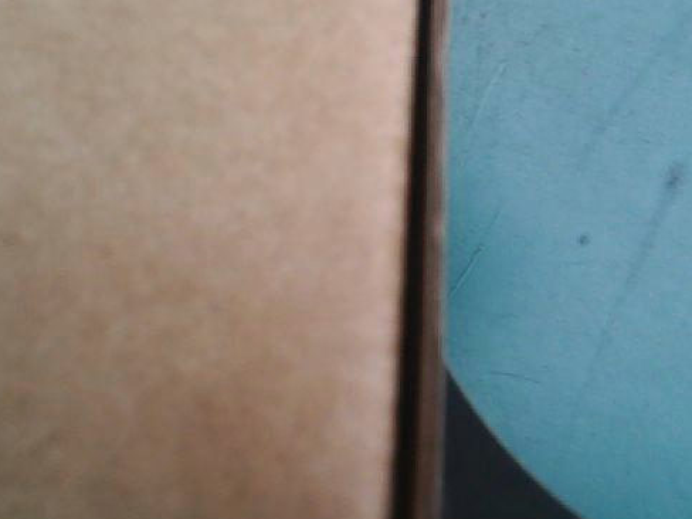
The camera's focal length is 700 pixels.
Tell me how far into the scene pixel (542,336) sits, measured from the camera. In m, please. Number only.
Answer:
0.251
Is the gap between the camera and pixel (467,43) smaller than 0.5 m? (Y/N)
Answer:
Y
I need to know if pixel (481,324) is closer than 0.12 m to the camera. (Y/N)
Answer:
N
